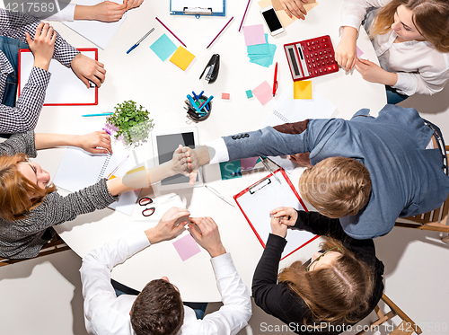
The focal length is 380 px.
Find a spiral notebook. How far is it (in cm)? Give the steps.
Location: (92, 171)
Opposite edges: (61, 162), (139, 190)
Span in pixels = √((139 − 61)² + (190 − 162)²) = 83 px
Real span ≈ 31.9 cm
Depth = focal length × real span / span in pixels = 380 × 31.9 / 83 = 146.0 cm
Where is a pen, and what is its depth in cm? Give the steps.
Location: (275, 80)
Opposite edges: (274, 95), (277, 62)
Span in pixels = √((277 − 274)² + (95 − 62)²) = 33 px
Real span ≈ 13.3 cm
Depth = focal length × real span / span in pixels = 380 × 13.3 / 33 = 153.2 cm
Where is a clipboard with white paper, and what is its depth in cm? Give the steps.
Location: (268, 202)
Opposite edges: (255, 183), (298, 248)
Span in pixels = √((298 − 255)² + (248 − 183)²) = 78 px
Real span ≈ 30.5 cm
Depth = focal length × real span / span in pixels = 380 × 30.5 / 78 = 148.6 cm
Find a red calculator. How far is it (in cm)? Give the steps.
Location: (311, 57)
Opposite edges: (287, 60), (334, 55)
Span in pixels = √((334 − 287)² + (60 − 55)²) = 47 px
Real span ≈ 19.0 cm
Depth = focal length × real span / span in pixels = 380 × 19.0 / 47 = 153.6 cm
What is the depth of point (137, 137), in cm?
146.4
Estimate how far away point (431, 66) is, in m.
1.60
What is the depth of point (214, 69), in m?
1.48
